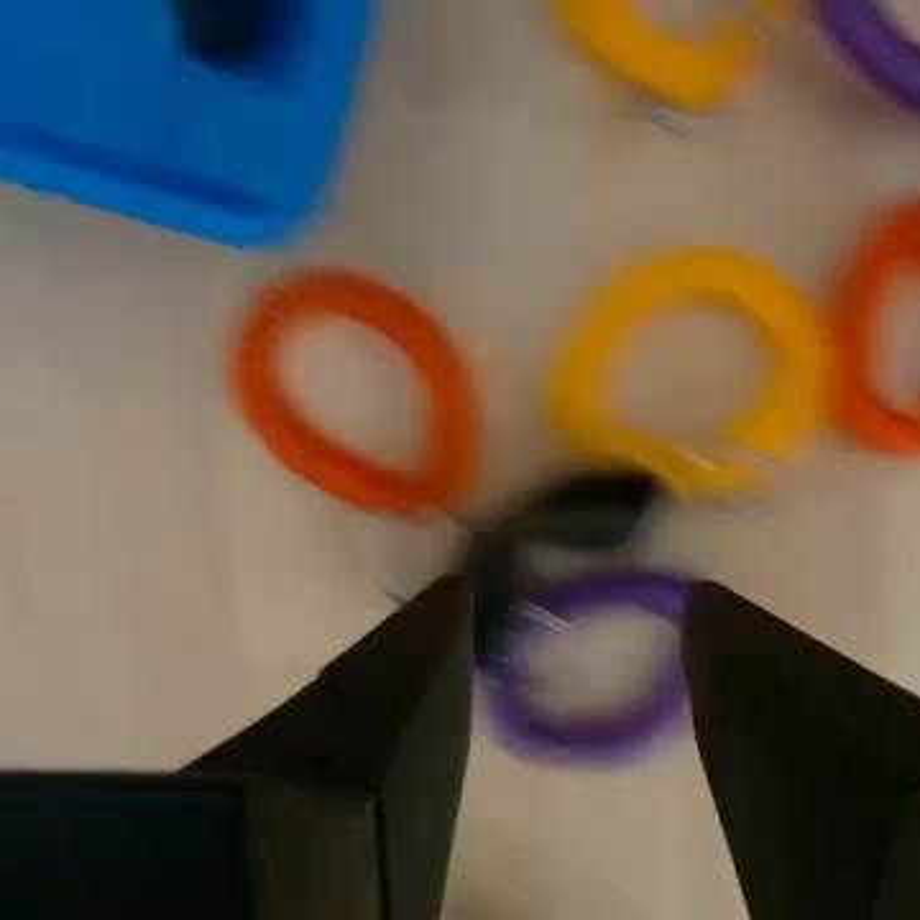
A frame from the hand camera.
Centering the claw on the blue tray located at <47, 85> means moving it 12cm to the left and 7cm up.
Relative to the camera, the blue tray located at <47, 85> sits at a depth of 19cm.
